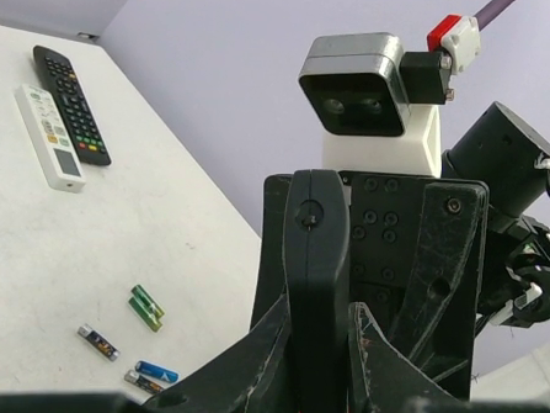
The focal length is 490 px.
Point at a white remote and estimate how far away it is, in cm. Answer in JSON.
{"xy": [49, 136], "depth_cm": 54.5}
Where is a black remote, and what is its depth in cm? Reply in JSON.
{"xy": [57, 75], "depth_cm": 62.0}
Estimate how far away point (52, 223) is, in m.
0.495
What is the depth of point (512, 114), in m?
0.276
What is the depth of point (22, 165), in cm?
51.2
